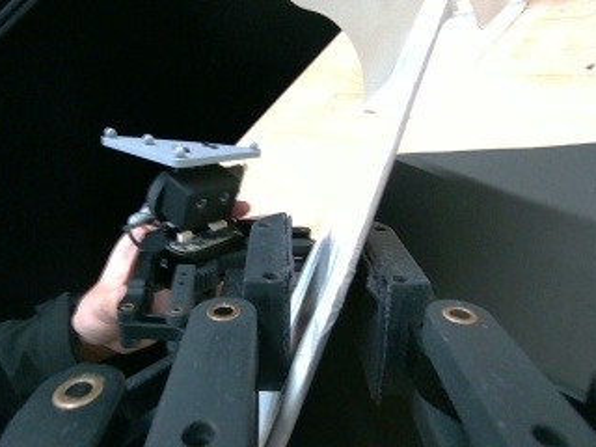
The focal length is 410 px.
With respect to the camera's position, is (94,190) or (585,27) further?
(94,190)

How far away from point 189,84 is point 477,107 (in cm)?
79.1

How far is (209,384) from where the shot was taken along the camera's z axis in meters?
0.05

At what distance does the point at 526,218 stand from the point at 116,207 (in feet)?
3.01

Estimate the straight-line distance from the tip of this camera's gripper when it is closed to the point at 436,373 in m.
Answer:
0.05

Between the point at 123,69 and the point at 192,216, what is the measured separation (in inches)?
31.27

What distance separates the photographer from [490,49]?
32.9cm

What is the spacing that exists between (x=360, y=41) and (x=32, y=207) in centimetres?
82.9

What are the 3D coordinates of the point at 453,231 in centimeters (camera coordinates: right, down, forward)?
(9.0, 0.5, 23.7)

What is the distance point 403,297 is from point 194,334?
0.126 feet

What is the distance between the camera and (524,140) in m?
0.25

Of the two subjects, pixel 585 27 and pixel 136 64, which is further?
pixel 136 64

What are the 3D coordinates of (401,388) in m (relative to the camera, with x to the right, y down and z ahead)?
(0.020, 0.033, 0.081)

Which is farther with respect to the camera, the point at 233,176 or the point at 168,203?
the point at 233,176

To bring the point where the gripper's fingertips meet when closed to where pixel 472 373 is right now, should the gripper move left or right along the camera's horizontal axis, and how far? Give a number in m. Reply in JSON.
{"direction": "right", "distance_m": 0.019}

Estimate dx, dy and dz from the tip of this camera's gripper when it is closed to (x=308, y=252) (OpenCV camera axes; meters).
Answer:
(0.001, 0.011, 0.138)

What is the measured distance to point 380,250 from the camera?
0.298 feet

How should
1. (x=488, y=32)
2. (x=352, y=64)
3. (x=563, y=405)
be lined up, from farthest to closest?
1. (x=352, y=64)
2. (x=488, y=32)
3. (x=563, y=405)

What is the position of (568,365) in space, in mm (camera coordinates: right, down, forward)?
(106, 56, 161)

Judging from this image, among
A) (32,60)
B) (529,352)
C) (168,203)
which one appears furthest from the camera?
(32,60)

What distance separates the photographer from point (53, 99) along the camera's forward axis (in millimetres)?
838

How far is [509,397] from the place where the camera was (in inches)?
2.05

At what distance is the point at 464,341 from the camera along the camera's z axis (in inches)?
2.51

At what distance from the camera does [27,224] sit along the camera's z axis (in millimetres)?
879

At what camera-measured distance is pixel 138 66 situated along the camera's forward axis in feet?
2.91

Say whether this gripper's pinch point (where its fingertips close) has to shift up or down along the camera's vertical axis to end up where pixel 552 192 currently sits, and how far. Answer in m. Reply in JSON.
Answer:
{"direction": "up", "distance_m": 0.022}

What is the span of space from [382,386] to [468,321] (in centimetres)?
2.3
